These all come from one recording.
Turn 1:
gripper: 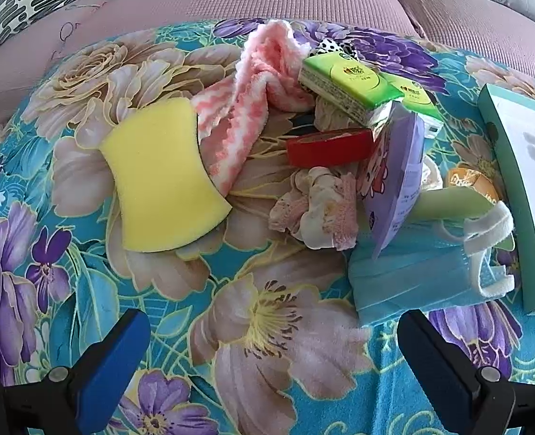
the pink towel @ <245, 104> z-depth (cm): 21.6
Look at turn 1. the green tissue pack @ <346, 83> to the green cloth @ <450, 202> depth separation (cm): 5.2
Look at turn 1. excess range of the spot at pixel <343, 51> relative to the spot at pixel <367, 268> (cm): 8.5
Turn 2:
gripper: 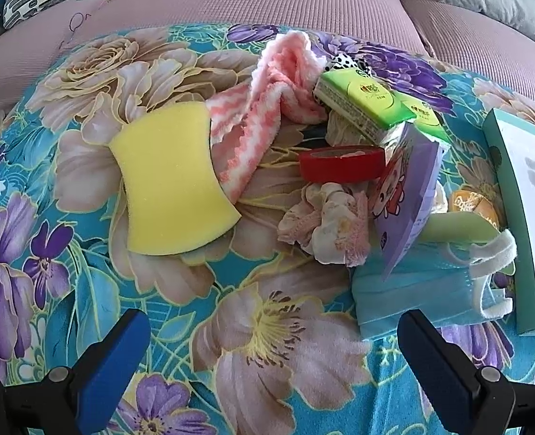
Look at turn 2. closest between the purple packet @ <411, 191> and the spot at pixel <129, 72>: purple packet @ <411, 191>
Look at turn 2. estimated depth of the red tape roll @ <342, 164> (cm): 16.1
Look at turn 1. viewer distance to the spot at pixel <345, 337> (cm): 16.3
